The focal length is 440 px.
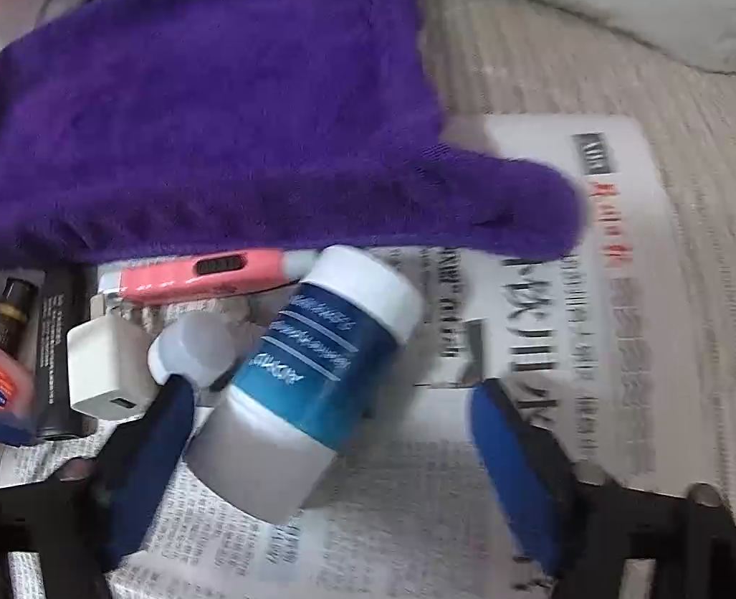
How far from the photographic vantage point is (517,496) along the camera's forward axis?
0.082 metres

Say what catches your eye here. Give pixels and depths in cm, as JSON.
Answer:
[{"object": "blue-and-white bottle", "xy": [317, 374], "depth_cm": 10.9}, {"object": "white charger", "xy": [105, 367], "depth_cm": 12.3}]

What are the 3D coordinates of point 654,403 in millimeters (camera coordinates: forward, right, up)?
(121, 95, -36)

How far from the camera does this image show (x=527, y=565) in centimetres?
10.6

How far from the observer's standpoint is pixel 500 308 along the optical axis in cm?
14.3

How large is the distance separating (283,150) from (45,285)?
0.408 ft

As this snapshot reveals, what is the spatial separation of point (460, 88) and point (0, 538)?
0.228 meters

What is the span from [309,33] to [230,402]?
0.202 meters

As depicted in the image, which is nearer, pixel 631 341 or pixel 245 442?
pixel 245 442

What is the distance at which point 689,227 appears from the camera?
0.146m

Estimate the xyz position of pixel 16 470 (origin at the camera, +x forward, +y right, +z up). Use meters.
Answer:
(0.133, -0.147, -0.077)

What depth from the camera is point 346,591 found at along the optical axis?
0.357 ft

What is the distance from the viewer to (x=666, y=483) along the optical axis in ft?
0.360

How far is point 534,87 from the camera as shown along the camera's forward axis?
0.184 m

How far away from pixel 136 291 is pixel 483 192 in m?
0.126

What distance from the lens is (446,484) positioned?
0.402 ft

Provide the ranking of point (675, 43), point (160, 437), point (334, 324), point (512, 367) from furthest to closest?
point (675, 43) > point (512, 367) > point (334, 324) > point (160, 437)

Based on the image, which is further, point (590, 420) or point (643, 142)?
point (643, 142)
